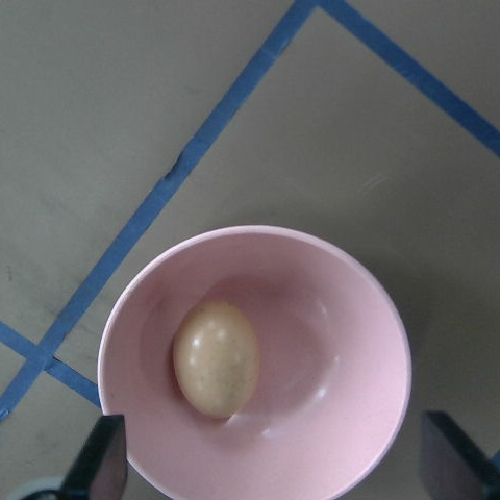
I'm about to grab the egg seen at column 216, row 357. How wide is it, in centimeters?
About 4.4 cm.
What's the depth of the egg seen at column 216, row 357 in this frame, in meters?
About 0.238 m.
